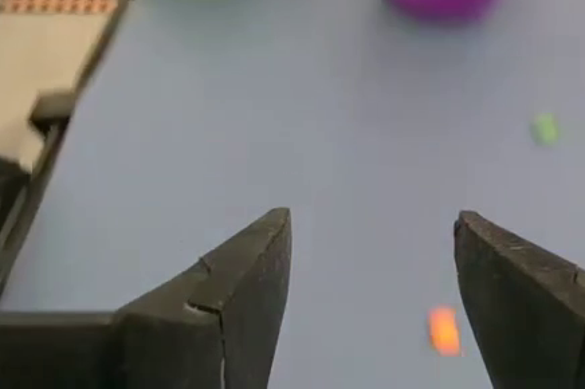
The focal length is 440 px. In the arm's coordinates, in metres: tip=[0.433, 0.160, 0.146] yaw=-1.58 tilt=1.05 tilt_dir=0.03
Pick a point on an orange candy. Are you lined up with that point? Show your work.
Orange candy: pixel (442, 317)
Spot straight below the gripper: (377, 368)
Error right in the picture ≈ 0.037 m
Error up in the picture ≈ 0.026 m
Picture right, in the arm's axes = (cos(yaw), sin(yaw)) = (cos(-1.58), sin(-1.58)) = (-0.009, -1.000)
Picture up, in the arm's axes = (-sin(yaw), cos(yaw)) = (1.000, -0.009)
Move = error right × picture right + error up × picture up = 0.037 × (-0.009, -1.000) + 0.026 × (1.000, -0.009) = (0.026, -0.037) m
Target = tip + move = (0.433, 0.160) + (0.026, -0.037) = (0.459, 0.123) m
Distance to move = √(0.026² + (-0.037)²) = 0.045 m
Lined up (within 0.02 m)? 0.045 ≥ 0.02, so no
